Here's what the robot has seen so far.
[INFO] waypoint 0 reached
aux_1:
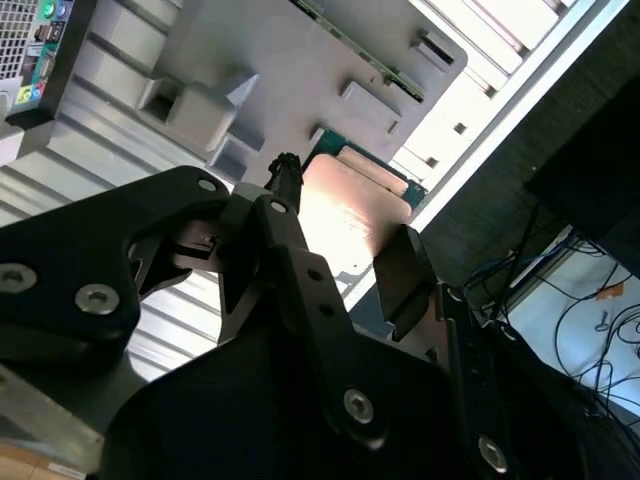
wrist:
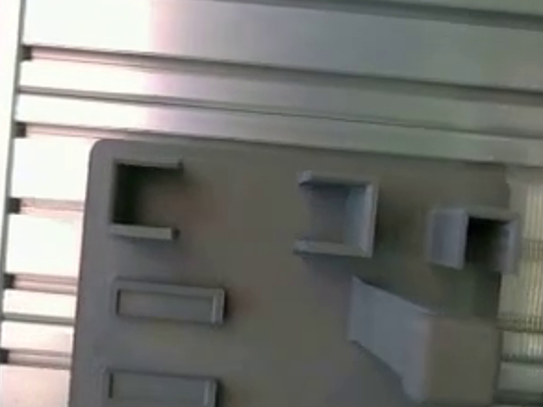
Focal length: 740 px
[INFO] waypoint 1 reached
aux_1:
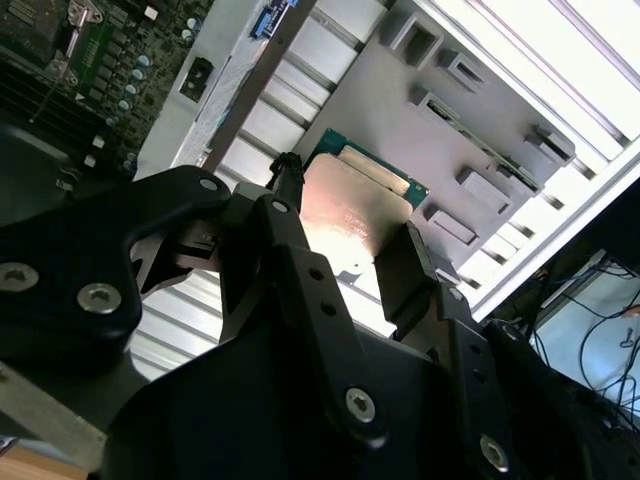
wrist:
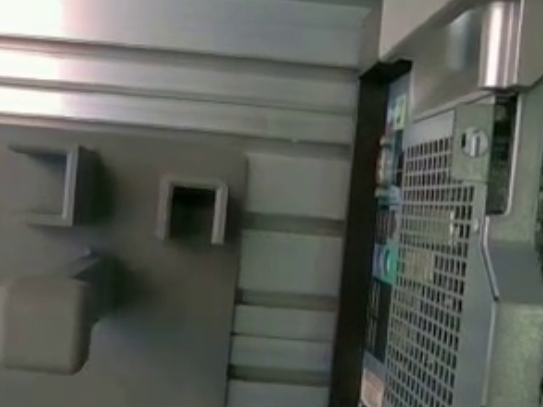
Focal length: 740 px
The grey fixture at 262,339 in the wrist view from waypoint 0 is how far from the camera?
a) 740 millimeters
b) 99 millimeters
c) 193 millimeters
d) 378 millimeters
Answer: d)
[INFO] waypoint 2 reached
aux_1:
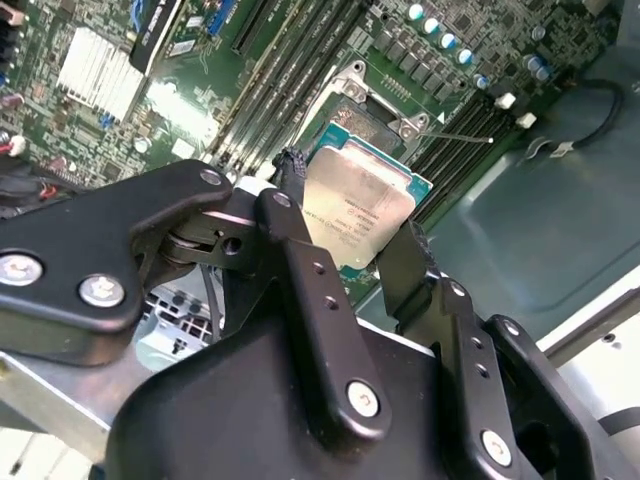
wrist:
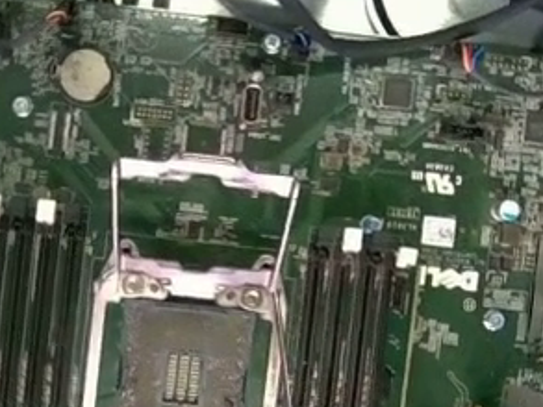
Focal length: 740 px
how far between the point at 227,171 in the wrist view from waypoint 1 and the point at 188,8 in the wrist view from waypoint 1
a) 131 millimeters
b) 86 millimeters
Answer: b)
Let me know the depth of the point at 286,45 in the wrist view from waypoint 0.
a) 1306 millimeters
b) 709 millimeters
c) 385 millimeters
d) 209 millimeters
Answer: c)
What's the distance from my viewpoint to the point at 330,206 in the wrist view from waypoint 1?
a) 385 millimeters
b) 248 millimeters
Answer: a)
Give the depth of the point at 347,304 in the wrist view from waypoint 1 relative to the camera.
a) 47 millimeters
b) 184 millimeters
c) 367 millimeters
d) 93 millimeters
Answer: c)
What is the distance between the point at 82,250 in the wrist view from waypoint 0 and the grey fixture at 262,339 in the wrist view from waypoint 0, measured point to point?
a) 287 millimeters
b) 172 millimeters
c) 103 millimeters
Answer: c)
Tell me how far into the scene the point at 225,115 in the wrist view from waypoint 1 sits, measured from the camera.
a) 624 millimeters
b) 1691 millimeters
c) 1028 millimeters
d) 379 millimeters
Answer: d)
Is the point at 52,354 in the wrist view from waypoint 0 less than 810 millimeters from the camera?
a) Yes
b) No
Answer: a)
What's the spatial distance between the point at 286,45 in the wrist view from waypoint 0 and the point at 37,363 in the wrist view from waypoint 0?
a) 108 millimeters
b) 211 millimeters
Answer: b)
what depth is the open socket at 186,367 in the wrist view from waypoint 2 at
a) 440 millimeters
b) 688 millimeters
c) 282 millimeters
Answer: c)
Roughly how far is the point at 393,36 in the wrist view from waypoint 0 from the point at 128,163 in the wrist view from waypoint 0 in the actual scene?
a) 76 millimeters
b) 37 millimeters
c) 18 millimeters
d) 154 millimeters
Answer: d)
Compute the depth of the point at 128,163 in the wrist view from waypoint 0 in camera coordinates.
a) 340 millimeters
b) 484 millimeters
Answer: a)
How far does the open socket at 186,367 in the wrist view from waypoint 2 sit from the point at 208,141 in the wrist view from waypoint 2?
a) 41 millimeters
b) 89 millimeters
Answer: b)
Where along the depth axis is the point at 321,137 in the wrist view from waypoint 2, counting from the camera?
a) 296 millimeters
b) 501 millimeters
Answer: a)
